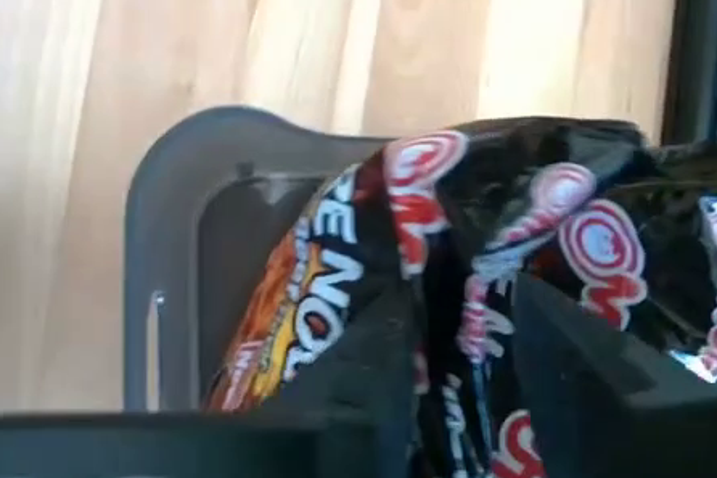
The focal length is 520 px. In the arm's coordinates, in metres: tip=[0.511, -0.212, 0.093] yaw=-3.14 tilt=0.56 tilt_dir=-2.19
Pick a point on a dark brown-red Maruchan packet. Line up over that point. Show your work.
Dark brown-red Maruchan packet: pixel (454, 311)
Spot straight below the gripper: (449, 309)
Gap right in the image ≈ -0.003 m
Gap up in the image ≈ 0.001 m
Image right, in the arm's axes = (cos(yaw), sin(yaw)) = (cos(-3.14), sin(-3.14)) = (-1.000, -0.002)
Image up, in the arm's axes = (-sin(yaw), cos(yaw)) = (0.002, -1.000)
Move = gap right × image right + gap up × image up = -0.003 × (-1.000, -0.002) + 0.001 × (0.002, -1.000) = (0.003, -0.001) m
Goal = tip + move = (0.511, -0.212) + (0.003, -0.001) = (0.514, -0.213) m
Distance to move = √(0.003² + (-0.001)²) = 0.003 m
Lined up before moving (within 0.02 m)? 0.003 < 0.02, so yes
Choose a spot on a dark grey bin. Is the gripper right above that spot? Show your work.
Dark grey bin: pixel (171, 239)
Spot straight below the gripper: (449, 309)
Gap right in the image ≈ -0.060 m
Gap up in the image ≈ 0.017 m
Image right, in the arm's axes = (cos(yaw), sin(yaw)) = (cos(-3.14), sin(-3.14)) = (-1.000, -0.002)
Image up, in the arm's axes = (-sin(yaw), cos(yaw)) = (0.002, -1.000)
Move = gap right × image right + gap up × image up = -0.060 × (-1.000, -0.002) + 0.017 × (0.002, -1.000) = (0.060, -0.017) m
Goal = tip + move = (0.511, -0.212) + (0.060, -0.017) = (0.571, -0.229) m
Distance to move = √(0.060² + (-0.017)²) = 0.062 m
Lined up (within 0.02 m)? 0.062 ≥ 0.02, so no
